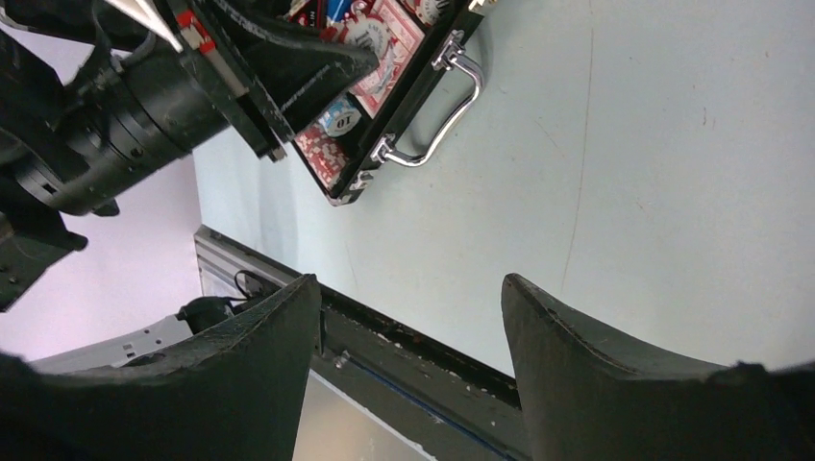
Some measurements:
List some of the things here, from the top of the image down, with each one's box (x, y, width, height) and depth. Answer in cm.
1. red playing card box: [358, 0, 66, 117]; 33.2 cm
2. black case with handle: [292, 0, 202, 206]; 30.1 cm

